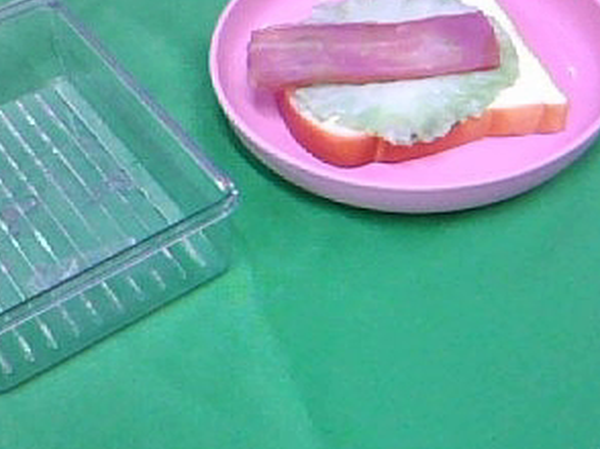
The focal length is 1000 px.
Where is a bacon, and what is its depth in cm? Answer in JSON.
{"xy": [445, 43], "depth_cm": 50.5}
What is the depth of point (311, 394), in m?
0.420
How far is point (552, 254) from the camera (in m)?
0.463
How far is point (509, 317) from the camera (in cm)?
44.1
